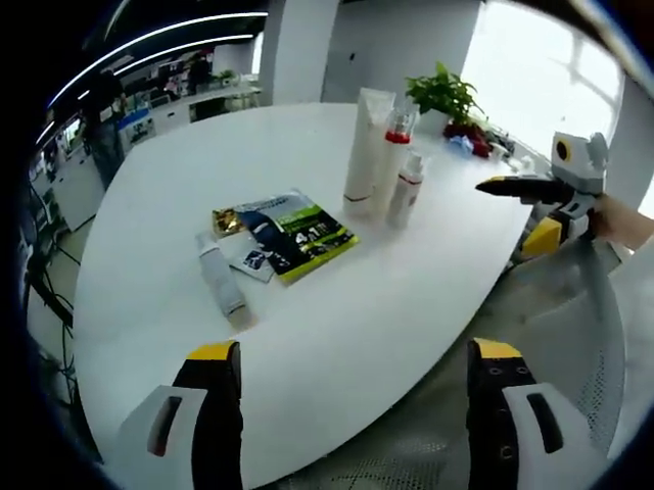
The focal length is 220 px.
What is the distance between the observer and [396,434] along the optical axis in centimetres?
13.7

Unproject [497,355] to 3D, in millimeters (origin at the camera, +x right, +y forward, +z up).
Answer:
(74, 80, -52)

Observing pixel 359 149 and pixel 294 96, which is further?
pixel 294 96

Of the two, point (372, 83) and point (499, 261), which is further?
point (372, 83)

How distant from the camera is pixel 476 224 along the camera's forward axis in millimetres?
382

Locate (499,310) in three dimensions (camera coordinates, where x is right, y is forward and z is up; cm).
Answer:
(20.5, 23.5, -8.0)

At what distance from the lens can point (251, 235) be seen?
0.879ft

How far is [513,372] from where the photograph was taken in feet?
0.212

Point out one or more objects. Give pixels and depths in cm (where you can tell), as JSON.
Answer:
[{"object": "small gold packet", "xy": [224, 219], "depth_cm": 27.6}, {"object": "potted plant", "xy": [441, 93], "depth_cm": 73.9}, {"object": "silver tube", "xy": [220, 281], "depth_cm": 18.6}, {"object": "tall white tube", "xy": [364, 153], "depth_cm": 24.8}, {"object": "white table", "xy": [338, 306], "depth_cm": 22.2}, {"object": "mesh chair", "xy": [573, 338]}]

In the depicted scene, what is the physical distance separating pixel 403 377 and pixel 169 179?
0.560 m

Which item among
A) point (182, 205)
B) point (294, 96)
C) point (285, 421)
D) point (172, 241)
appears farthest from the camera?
point (294, 96)

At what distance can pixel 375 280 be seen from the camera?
252 mm

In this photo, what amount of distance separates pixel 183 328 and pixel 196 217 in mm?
184

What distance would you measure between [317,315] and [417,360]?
4.40 inches

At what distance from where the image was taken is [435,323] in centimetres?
22.3

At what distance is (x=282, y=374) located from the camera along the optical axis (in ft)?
0.539

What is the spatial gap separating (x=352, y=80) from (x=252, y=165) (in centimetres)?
308.9

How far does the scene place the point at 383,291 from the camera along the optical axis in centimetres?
24.4
